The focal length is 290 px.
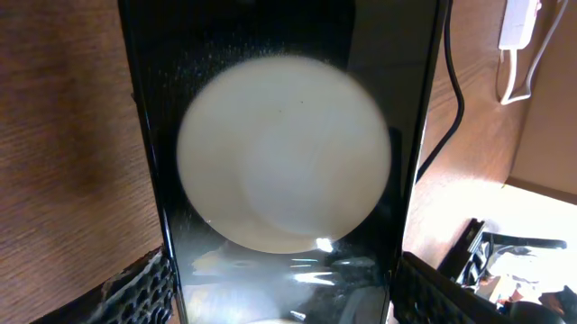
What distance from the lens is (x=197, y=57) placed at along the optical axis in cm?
6.7

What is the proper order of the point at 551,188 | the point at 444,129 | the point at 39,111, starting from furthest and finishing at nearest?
the point at 551,188 → the point at 444,129 → the point at 39,111

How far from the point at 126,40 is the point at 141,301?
63mm

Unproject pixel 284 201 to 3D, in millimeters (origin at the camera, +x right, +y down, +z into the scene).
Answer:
(-1, 10, 79)

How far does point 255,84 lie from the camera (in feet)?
0.229

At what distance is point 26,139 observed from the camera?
3.32 inches

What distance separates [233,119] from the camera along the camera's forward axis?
72mm

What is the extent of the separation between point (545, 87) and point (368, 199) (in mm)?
836

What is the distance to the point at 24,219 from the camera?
0.089 m

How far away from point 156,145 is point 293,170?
0.115 feet

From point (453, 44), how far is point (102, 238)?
1.067 feet

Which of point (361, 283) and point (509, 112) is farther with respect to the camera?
point (509, 112)

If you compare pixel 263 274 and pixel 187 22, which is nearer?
pixel 187 22

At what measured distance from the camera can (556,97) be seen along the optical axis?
66.0cm

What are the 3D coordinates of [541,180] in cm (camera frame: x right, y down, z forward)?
(66.1, 4.7, 75.9)

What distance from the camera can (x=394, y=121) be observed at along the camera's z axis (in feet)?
0.245

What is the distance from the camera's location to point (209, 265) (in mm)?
88

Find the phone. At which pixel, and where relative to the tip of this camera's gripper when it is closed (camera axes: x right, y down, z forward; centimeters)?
(284, 162), offset (0.0, -3.4, -2.0)
